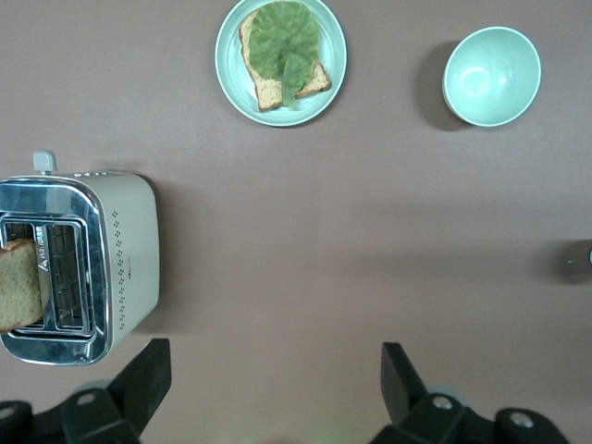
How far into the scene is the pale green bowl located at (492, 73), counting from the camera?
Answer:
0.538 metres, roughly.
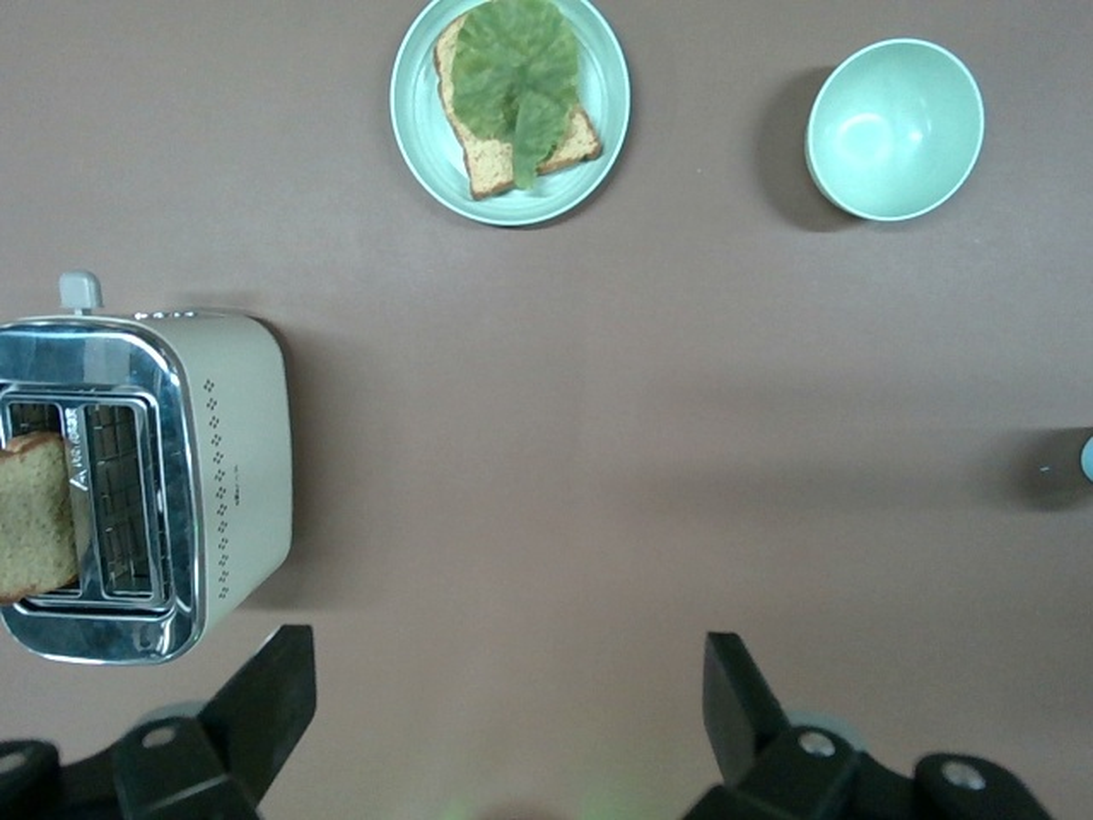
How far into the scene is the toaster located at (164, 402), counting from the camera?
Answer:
0.439 metres, roughly.
